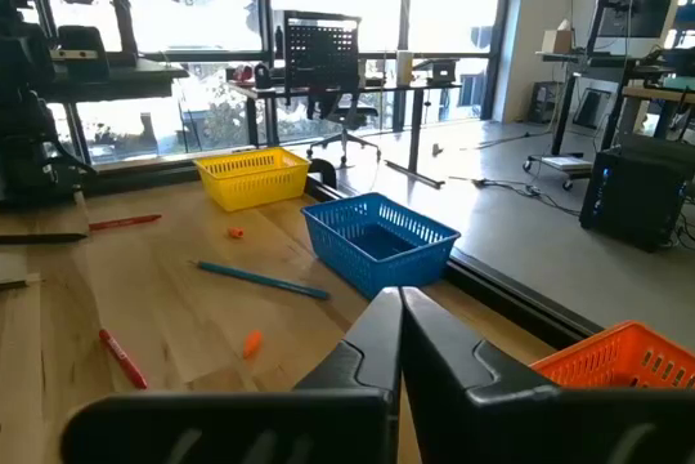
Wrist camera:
- Sweeping the red crayon at pixel [122, 358] farther from the blue stick at pixel [263, 280]: fingers go on which side of the red crayon at pixel [122, 358], left or right, in the camera view?
- right
- If the blue stick at pixel [263, 280] rolls and bumps the red crayon at pixel [122, 358], does the red crayon at pixel [122, 358] get pushed right or left as the camera sees it?
- left
- With y measured upward from the image's bottom edge, is the y of the blue stick at pixel [263, 280] greater than the y of the red crayon at pixel [122, 358]?
- yes
